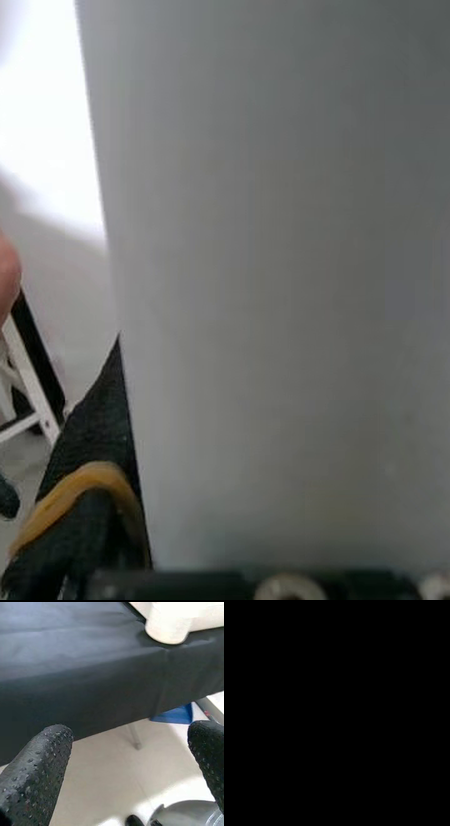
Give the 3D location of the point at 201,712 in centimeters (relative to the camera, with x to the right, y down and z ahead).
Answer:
(56.9, -0.8, 116.1)

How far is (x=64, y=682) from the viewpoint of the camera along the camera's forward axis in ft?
0.656

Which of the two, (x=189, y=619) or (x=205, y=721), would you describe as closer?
(x=205, y=721)

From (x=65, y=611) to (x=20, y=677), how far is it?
0.129 meters

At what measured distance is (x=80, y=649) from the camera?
0.708 ft

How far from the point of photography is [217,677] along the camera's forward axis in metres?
0.322

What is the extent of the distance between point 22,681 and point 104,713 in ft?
0.353

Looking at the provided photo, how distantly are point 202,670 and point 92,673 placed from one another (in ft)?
0.604

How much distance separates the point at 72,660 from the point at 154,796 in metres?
0.800

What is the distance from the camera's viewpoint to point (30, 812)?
0.190ft

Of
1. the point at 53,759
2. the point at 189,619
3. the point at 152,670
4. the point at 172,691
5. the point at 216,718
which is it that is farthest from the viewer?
the point at 216,718

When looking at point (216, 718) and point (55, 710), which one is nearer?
point (55, 710)

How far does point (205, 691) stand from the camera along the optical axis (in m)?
0.336

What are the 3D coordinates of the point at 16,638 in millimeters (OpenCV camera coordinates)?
(-106, -84, 210)

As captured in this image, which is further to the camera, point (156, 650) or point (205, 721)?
point (156, 650)

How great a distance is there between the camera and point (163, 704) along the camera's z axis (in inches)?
11.82

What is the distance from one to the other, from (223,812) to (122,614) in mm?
275

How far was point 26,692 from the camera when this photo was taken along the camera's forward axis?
0.615ft

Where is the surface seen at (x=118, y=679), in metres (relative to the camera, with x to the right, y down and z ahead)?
(0.008, -0.042, 0.226)

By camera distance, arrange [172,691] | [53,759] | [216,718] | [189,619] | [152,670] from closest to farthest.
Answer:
[53,759] < [189,619] < [152,670] < [172,691] < [216,718]

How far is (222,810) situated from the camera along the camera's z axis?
7.0cm

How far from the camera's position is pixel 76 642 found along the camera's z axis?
0.726 ft

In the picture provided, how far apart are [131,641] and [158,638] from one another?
0.034 m
